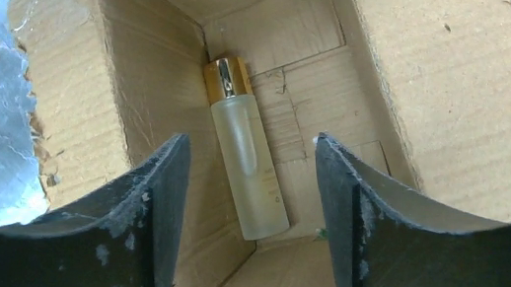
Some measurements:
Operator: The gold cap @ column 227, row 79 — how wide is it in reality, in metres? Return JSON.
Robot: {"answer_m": 0.040}
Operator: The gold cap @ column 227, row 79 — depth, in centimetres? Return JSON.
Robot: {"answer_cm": 35.3}
